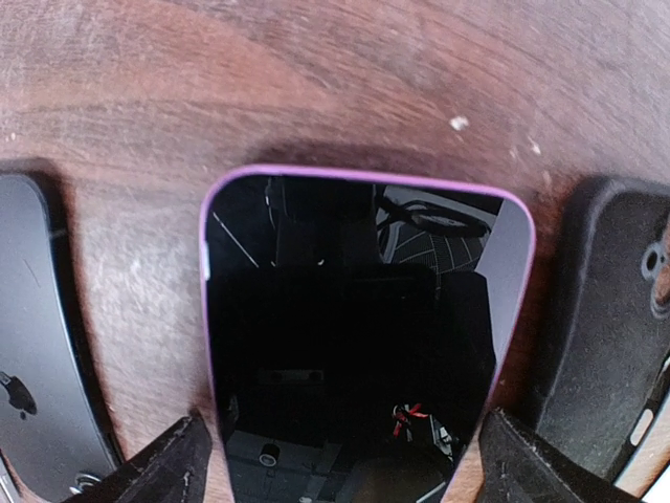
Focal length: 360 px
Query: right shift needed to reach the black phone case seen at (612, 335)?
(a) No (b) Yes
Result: b
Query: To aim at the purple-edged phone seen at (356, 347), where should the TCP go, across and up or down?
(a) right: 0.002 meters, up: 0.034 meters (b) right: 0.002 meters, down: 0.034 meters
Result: a
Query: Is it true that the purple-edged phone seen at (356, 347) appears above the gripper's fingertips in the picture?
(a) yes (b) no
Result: a
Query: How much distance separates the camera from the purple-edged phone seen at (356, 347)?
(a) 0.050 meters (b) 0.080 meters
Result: b
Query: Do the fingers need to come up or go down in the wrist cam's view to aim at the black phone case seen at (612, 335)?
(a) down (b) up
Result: b
